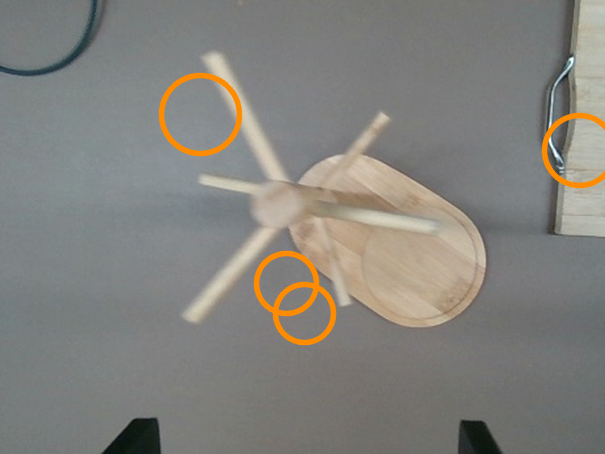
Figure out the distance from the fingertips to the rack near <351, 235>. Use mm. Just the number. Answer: 378
